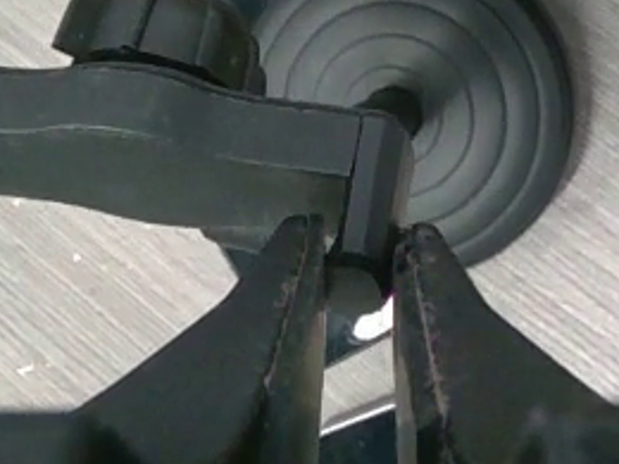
[request] How far away from the viewer does the spot at pixel column 517, row 320 sit?
[reply] 14.3 in
[request] The spot at pixel column 67, row 251 is it farther from camera than the spot at pixel column 134, row 51?
[reply] yes
[request] What's the distance from my viewpoint to the spot at pixel column 396, row 70?
[reply] 13.0 in
[request] Tell me the distance from the viewpoint to the spot at pixel column 520, row 124.
[reply] 12.6 in
[request] depth check: the spot at pixel column 491, row 22 beyond the spot at pixel column 189, row 167?
[reply] yes
